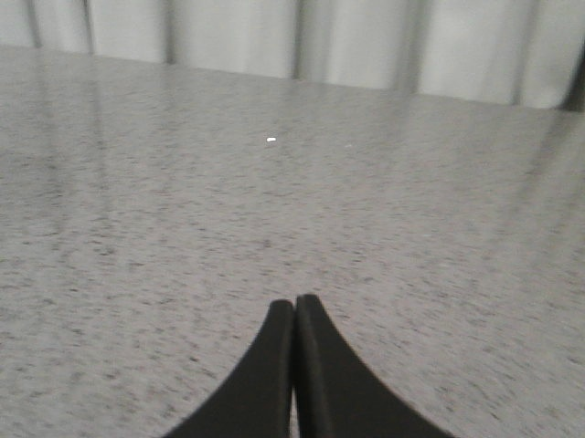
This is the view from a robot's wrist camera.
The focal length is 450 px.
Could you estimate how far point (345, 415) is from the camera?
65mm
I want to know how far point (130, 189) is from the camera.
316mm
Let me know whether point (114, 221) is farther from the camera than 610mm. Answer yes or no.
no
I'd like the distance from the camera to point (451, 239).
301mm
What's the as-the-crow-flies distance from point (378, 191) to point (392, 271)?
99mm
between point (129, 184) and point (392, 271) which is further from camera
point (129, 184)
Guess how far point (378, 191) is from the lens.
350mm
Measure how far point (129, 184) and point (130, 189) are from each other.
6mm
